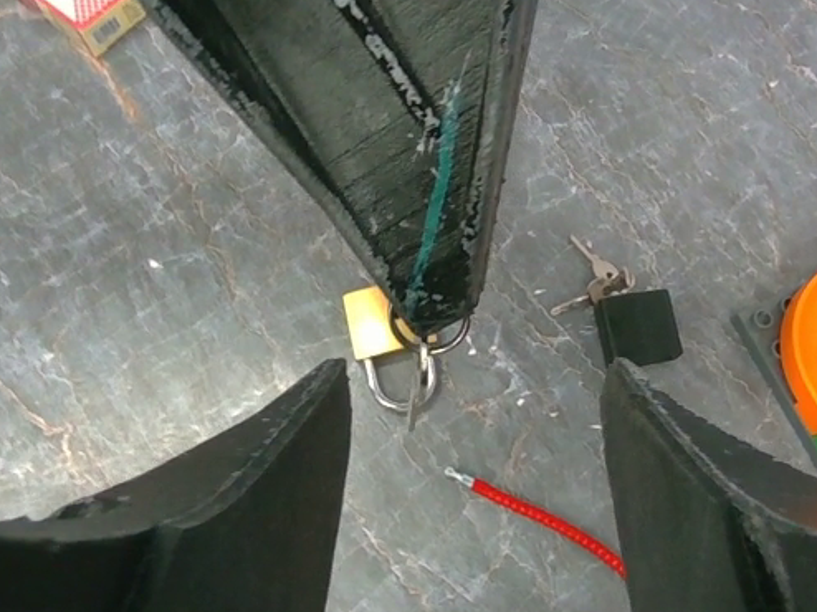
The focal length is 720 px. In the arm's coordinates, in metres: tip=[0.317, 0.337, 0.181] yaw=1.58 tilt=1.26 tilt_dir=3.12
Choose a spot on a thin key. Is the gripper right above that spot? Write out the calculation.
Thin key: at (602, 265)
Where the gripper would land: (436, 474)
Gap right in the image ≈ 0.077 m
Gap up in the image ≈ 0.099 m
Image right, in the arm's axes = (cos(yaw), sin(yaw)) = (cos(1.58), sin(1.58)) = (-0.009, 1.000)
Image up, in the arm's axes = (-sin(yaw), cos(yaw)) = (-1.000, -0.009)
Move = gap right × image right + gap up × image up = 0.077 × (-0.009, 1.000) + 0.099 × (-1.000, -0.009) = (-0.100, 0.076) m
New position = tip + move = (0.317, 0.337) + (-0.100, 0.076) = (0.217, 0.413) m
Distance to move = √((-0.100)² + 0.076²) = 0.126 m
Lined up (within 0.02 m)? 0.126 ≥ 0.02, so no
